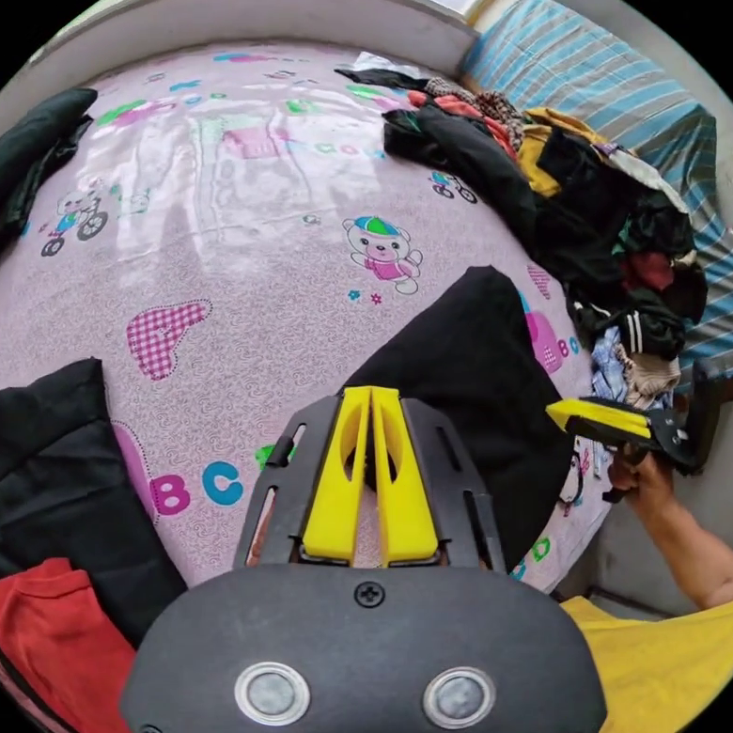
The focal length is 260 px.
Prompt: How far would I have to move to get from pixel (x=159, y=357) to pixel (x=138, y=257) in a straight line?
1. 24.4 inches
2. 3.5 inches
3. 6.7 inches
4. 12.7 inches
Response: 3. 6.7 inches

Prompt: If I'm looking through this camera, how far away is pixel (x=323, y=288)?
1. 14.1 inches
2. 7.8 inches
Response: 1. 14.1 inches

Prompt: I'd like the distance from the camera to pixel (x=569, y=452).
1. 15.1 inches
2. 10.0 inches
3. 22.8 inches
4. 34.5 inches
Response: 1. 15.1 inches

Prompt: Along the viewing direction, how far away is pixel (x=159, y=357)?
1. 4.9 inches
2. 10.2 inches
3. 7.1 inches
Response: 2. 10.2 inches

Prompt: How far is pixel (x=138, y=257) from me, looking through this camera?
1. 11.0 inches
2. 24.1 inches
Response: 1. 11.0 inches

